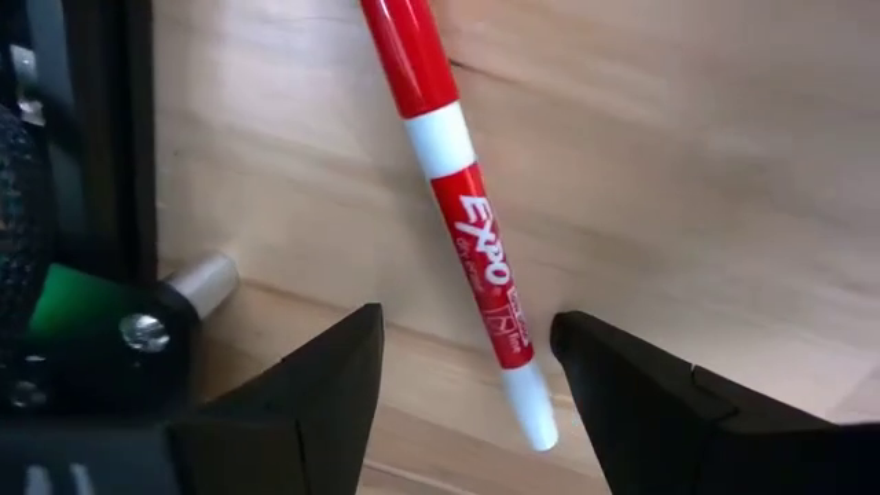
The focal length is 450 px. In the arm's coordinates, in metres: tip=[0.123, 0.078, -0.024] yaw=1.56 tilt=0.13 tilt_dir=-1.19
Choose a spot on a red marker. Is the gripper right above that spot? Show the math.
Red marker: at (459, 208)
Where the gripper would land: (484, 329)
Error right in the image ≈ -0.005 m
Error up in the image ≈ 0.035 m
Image right, in the arm's axes = (cos(yaw), sin(yaw)) = (cos(1.56), sin(1.56)) = (0.011, 1.000)
Image up, in the arm's axes = (-sin(yaw), cos(yaw)) = (-1.000, 0.011)
Move = error right × image right + error up × image up = -0.005 × (0.011, 1.000) + 0.035 × (-1.000, 0.011) = (-0.035, -0.005) m
Goal = tip + move = (0.123, 0.078) + (-0.035, -0.005) = (0.088, 0.073) m
Distance to move = √((-0.035)² + (-0.005)²) = 0.035 m
Lined up (within 0.02 m)? 0.035 ≥ 0.02, so no
